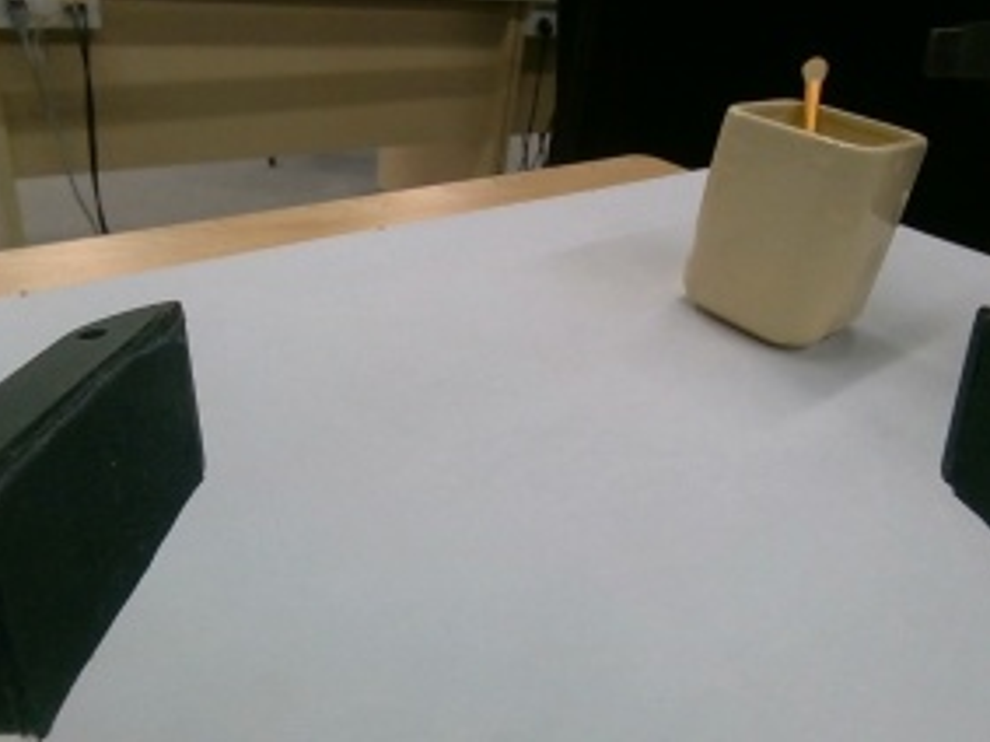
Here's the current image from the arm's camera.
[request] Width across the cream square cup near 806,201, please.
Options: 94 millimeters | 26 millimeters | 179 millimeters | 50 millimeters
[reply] 94 millimeters
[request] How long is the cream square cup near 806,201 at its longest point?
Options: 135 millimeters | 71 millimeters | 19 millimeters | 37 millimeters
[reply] 135 millimeters
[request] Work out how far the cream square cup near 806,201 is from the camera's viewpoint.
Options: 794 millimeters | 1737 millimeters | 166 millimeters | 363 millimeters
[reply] 363 millimeters
